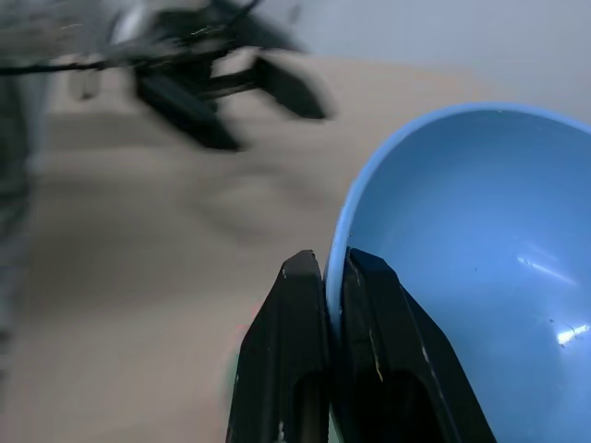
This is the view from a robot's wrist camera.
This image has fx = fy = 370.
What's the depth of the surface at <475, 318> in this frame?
12.8 centimetres.
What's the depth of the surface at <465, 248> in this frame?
13.0 centimetres.
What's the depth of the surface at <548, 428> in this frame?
11.8 centimetres.
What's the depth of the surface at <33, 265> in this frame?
25.4 centimetres.
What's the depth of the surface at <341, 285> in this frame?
7.6 centimetres.
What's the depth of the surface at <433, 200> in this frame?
12.2 centimetres.
